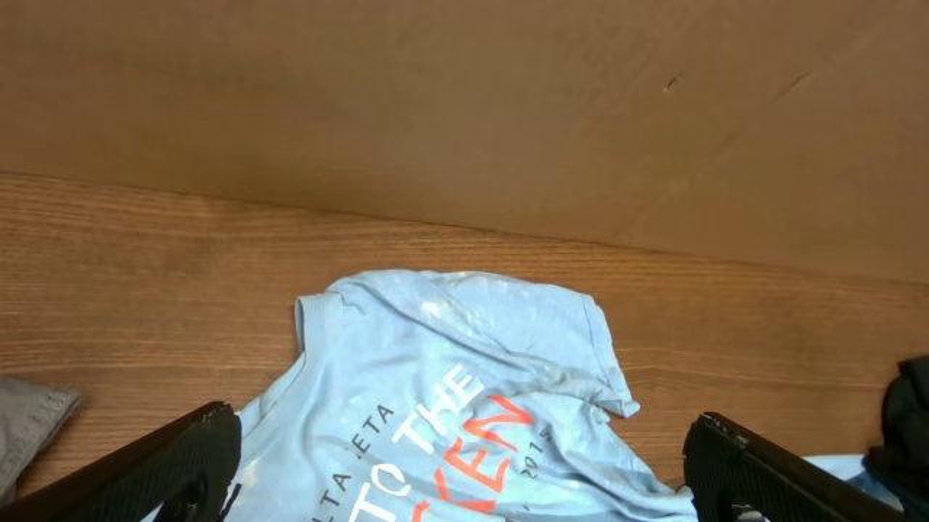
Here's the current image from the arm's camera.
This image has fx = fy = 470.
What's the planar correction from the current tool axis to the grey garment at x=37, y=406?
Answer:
left 25.7 cm and down 12.8 cm
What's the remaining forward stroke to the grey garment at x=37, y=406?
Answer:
14.1 cm
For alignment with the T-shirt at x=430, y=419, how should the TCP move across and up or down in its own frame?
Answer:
left 3.2 cm and down 22.8 cm
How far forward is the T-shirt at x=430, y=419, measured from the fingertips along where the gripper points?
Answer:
23.5 cm
